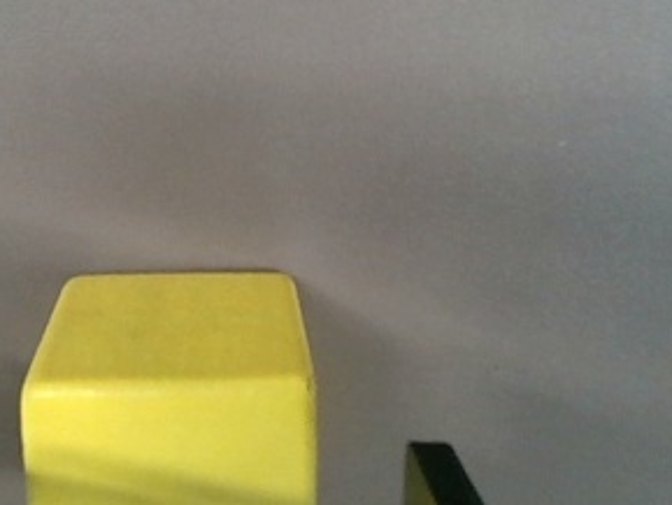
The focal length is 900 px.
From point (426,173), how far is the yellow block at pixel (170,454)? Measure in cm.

7.9 cm or so.

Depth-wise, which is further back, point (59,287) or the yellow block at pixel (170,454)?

Point (59,287) is the farther one.

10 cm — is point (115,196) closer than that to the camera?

No.

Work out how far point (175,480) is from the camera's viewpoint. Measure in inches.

Roughly 6.2 in.

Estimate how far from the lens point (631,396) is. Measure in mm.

I'd estimate 216 mm.

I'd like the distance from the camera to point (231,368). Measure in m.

About 0.159 m from the camera.

